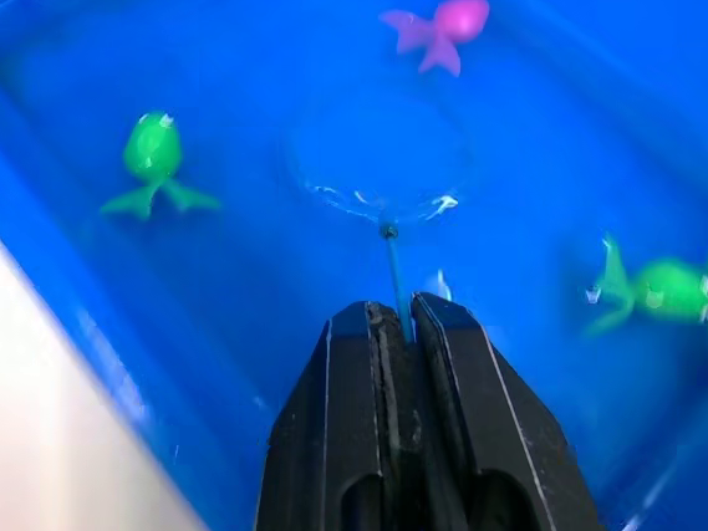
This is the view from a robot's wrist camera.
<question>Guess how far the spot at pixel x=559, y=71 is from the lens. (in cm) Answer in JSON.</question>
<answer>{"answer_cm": 17.7}</answer>
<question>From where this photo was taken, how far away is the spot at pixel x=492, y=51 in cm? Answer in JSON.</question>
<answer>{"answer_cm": 18.0}</answer>
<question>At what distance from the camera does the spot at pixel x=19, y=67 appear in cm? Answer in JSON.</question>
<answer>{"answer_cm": 17.8}</answer>
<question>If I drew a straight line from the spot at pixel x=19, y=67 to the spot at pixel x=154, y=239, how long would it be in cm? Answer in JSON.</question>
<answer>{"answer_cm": 9.6}</answer>
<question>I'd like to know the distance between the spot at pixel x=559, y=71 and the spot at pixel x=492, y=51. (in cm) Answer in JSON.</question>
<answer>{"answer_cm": 2.6}</answer>
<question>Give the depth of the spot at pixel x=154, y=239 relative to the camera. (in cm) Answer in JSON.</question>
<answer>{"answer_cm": 14.7}</answer>
